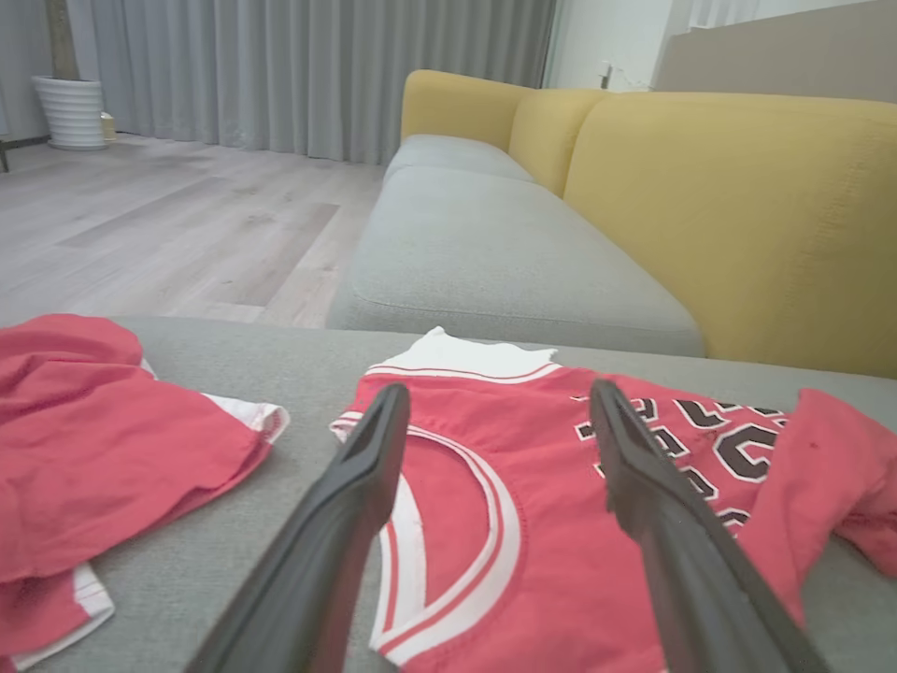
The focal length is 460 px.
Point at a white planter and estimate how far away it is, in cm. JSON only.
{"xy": [71, 112], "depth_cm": 240.2}
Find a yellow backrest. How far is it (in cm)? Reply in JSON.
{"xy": [776, 215], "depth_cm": 63.2}
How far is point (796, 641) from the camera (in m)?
0.053
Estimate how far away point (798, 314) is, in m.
0.629
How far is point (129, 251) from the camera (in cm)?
139.3
